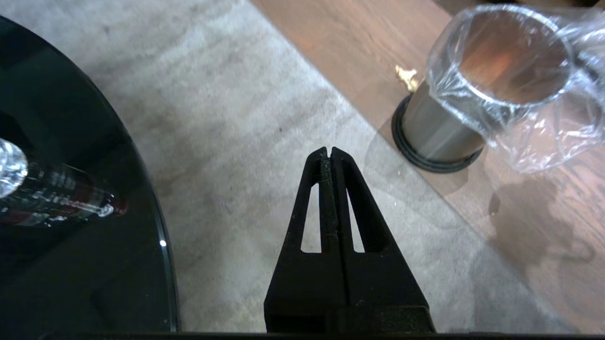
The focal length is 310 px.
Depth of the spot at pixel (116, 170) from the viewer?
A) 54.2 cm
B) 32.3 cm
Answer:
B
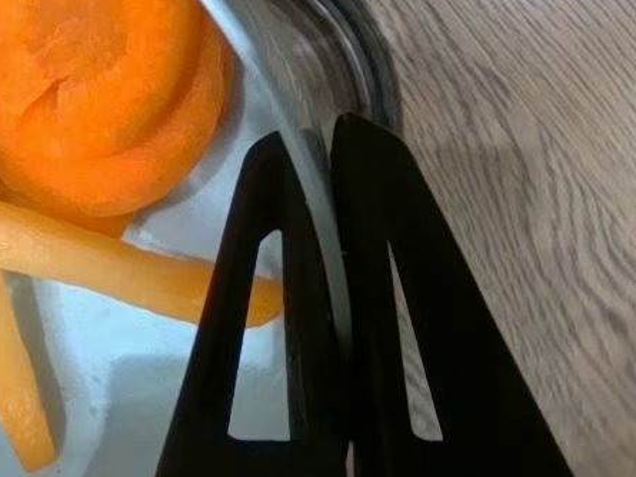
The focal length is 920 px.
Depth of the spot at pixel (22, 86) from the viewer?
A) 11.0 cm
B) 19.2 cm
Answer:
A
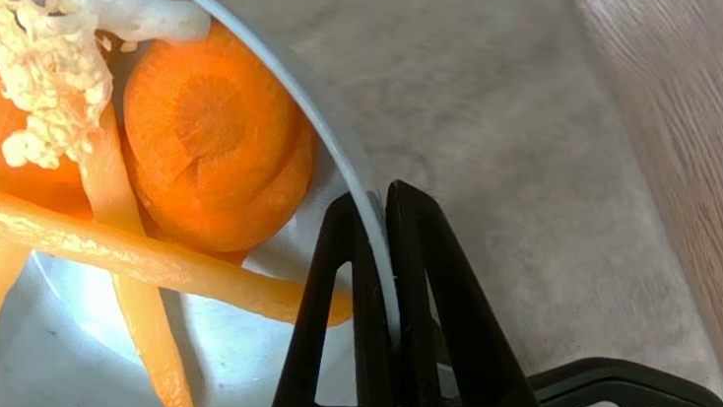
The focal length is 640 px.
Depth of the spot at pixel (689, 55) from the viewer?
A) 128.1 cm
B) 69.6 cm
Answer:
B
